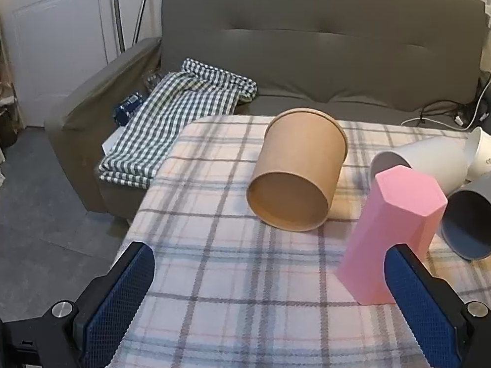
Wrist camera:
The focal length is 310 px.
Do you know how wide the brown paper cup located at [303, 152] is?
7.1 centimetres
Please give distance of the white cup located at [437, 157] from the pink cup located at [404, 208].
13.7 centimetres
